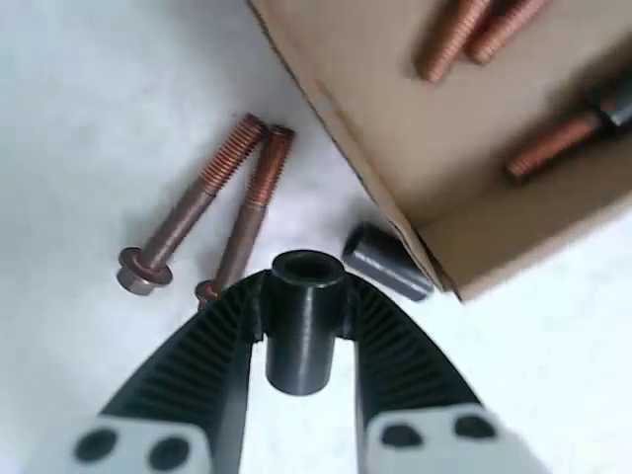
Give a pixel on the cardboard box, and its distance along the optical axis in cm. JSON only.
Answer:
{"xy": [395, 149], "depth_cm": 16.0}

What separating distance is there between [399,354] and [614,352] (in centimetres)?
15.1

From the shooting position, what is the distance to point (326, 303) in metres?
0.115

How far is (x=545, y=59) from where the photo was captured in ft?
0.498

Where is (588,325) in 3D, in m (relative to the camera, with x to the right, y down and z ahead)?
(0.113, 0.038, 0.192)

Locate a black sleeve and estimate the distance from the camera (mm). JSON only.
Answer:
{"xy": [305, 335], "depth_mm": 118}

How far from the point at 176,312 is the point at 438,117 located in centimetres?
12.8

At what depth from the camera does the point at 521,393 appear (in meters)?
0.203

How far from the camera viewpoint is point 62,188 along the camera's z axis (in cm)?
16.2

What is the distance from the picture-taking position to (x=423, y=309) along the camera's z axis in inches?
7.31

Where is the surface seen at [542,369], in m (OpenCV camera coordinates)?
(0.097, 0.059, 0.199)

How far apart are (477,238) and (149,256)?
116 millimetres

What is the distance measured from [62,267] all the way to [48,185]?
32 millimetres

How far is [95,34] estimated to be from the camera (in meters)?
0.145

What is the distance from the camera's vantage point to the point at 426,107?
156mm

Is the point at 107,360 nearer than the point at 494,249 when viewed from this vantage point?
No

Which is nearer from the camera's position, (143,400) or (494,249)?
(143,400)

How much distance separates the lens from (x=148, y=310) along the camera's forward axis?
0.598ft

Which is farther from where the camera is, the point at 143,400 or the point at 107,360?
the point at 107,360
